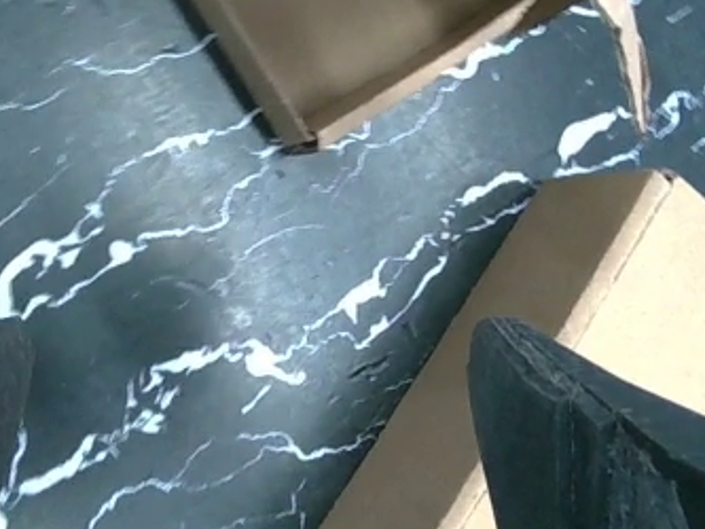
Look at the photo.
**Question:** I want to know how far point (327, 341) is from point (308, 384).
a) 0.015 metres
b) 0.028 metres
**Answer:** a

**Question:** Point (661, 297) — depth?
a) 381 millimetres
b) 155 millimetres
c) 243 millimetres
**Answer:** c

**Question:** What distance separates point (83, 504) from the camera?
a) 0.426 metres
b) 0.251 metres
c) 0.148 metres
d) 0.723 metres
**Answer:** b

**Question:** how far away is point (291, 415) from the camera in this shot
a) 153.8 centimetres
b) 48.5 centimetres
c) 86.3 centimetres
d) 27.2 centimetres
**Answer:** d

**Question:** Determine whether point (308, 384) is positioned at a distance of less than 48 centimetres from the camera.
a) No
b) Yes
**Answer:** b

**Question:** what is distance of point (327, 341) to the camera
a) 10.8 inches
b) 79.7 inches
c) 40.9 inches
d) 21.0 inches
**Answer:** a

